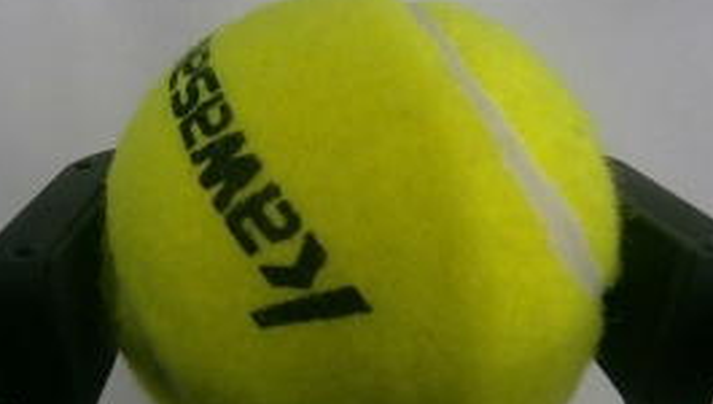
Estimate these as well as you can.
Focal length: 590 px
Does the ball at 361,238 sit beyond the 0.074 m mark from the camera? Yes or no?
No.
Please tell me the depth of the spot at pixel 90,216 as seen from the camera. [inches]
3.0 in.
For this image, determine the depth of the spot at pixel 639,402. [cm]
8.3 cm.
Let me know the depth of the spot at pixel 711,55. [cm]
19.4 cm.
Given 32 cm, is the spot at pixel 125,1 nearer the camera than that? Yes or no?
Yes.
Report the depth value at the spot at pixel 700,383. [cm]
8.0 cm.
